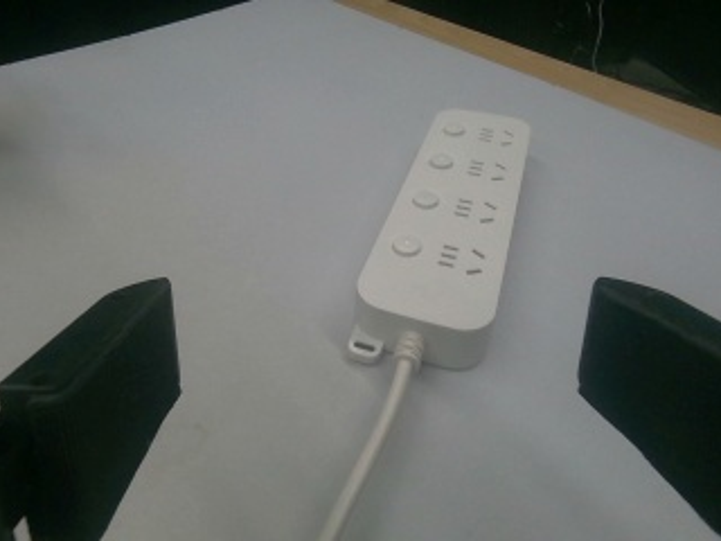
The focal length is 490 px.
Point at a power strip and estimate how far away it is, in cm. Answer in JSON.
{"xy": [431, 276], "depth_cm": 24.3}
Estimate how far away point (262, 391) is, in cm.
23.6
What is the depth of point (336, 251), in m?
0.304
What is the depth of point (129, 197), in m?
0.348
